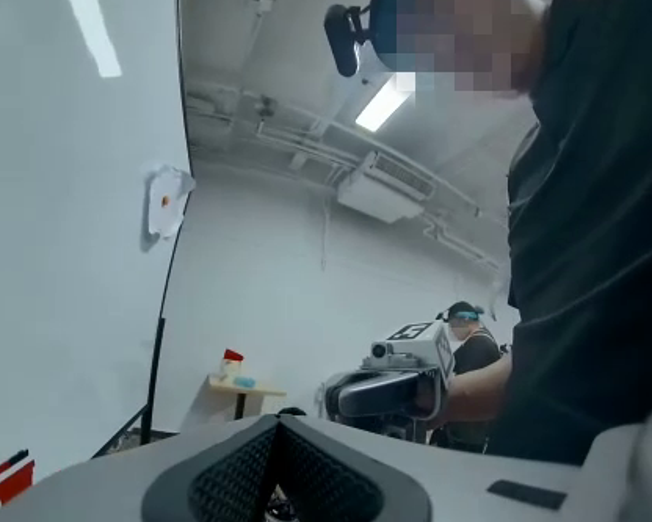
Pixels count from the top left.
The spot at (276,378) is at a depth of 2.1 m.
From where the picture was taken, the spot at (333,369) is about 2.5 m away.
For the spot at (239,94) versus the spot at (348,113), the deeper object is the spot at (348,113).
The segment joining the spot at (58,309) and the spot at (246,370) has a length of 2.1 m.
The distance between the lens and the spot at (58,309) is 0.2 m.
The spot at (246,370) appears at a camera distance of 2.0 m.
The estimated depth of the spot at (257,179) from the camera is 2.6 m.
